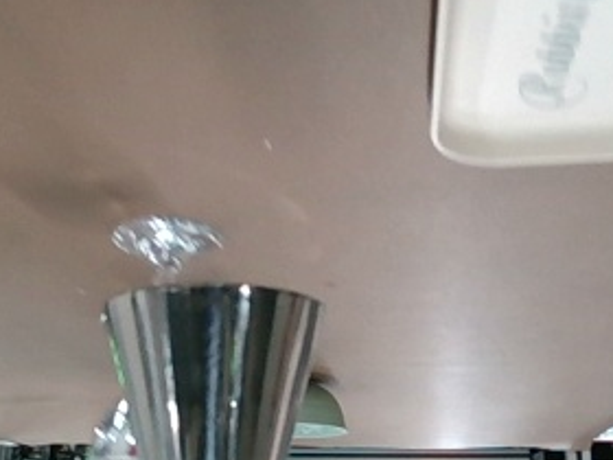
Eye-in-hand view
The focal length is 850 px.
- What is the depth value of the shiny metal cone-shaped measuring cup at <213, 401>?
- It's 144 millimetres away.
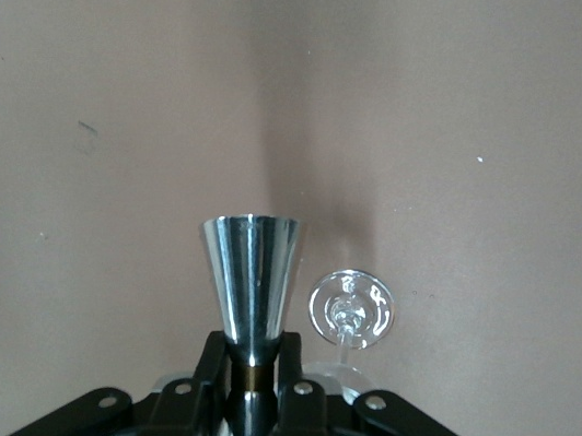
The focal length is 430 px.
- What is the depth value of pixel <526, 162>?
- It's 285 millimetres away.
